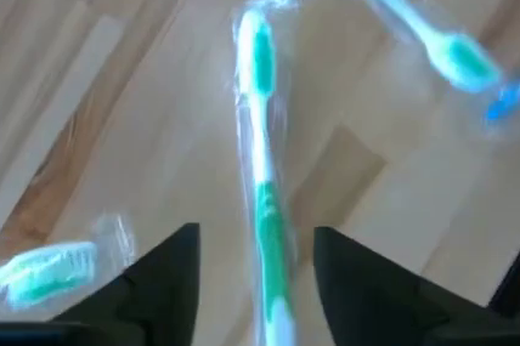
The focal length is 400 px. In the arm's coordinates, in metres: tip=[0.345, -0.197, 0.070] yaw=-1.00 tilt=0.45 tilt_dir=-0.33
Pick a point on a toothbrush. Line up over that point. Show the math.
Toothbrush: pixel (465, 64)
Spot straight below the gripper: (196, 213)
Offset right in the image: about 0.117 m
Offset up in the image: about 0.063 m
Image right, in the arm's axes = (cos(yaw), sin(yaw)) = (cos(-1.00), sin(-1.00)) = (0.540, -0.841)
Image up, in the arm's axes = (-sin(yaw), cos(yaw)) = (0.841, 0.540)
Move = offset right * image right + offset up * image up = 0.117 * (0.540, -0.841) + 0.063 * (0.841, 0.540) = (0.116, -0.064) m
New position = tip + move = (0.345, -0.197) + (0.116, -0.064) = (0.461, -0.261) m
Distance to move = sqrt(0.116^2 + (-0.064)^2) = 0.132 m
Lined up to begin with (within 0.02 m)? 0.132 >= 0.02, so no
